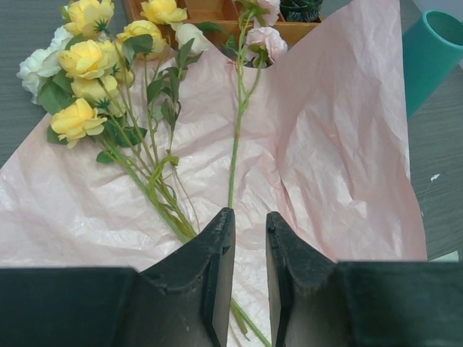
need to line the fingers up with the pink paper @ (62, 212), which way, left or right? Left.
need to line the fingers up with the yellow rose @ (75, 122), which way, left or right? Left.
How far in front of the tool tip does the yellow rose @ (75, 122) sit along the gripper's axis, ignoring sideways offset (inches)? 7.9 in.
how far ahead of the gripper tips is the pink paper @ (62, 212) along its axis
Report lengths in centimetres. 12.2 cm.
